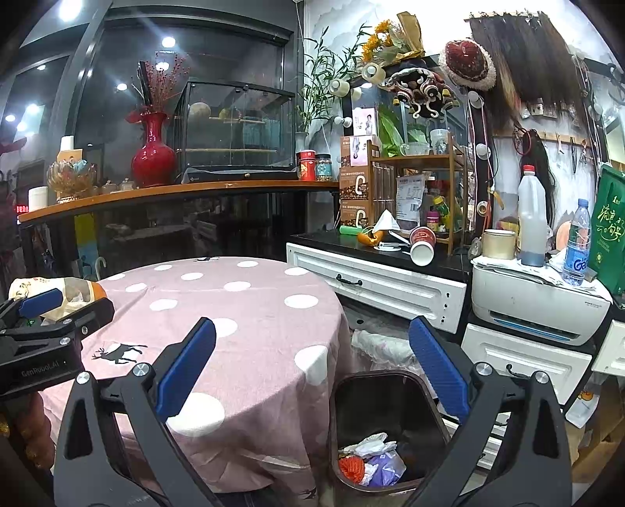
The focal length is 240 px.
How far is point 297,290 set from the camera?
55.6 centimetres

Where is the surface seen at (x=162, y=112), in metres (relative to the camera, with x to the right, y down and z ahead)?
(-0.740, -0.687, 0.852)

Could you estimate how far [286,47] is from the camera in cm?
133.2

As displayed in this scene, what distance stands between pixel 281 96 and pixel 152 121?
27.39 inches

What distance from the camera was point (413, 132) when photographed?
3.218 ft

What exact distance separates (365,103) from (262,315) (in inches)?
44.85

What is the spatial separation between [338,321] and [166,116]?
3.996ft

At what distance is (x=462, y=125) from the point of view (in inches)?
30.06

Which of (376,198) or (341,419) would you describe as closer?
(341,419)

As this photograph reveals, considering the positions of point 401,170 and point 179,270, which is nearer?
point 179,270

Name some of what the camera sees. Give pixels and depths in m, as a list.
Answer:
- bin (386, 429): 0.502 m

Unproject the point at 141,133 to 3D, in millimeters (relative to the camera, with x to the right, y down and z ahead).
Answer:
(-1170, -811, 1176)

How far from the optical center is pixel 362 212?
1068mm

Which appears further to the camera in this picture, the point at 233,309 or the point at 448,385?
the point at 233,309

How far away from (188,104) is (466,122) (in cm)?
116.2

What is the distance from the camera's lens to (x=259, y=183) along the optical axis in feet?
3.13

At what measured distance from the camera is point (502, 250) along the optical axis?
476 millimetres

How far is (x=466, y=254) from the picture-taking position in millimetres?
671
